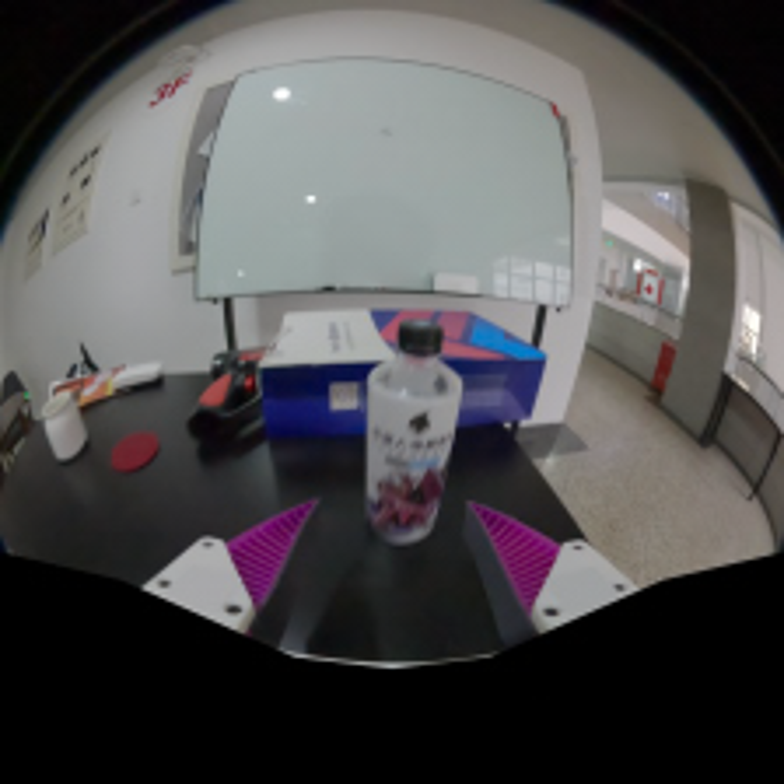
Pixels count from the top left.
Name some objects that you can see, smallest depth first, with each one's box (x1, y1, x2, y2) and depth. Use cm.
clear plastic bottle: [368, 322, 462, 546], 19.1 cm
blue cardboard box: [259, 312, 546, 438], 37.2 cm
black red handheld device: [189, 350, 262, 438], 39.9 cm
whiteboard: [196, 60, 570, 304], 68.6 cm

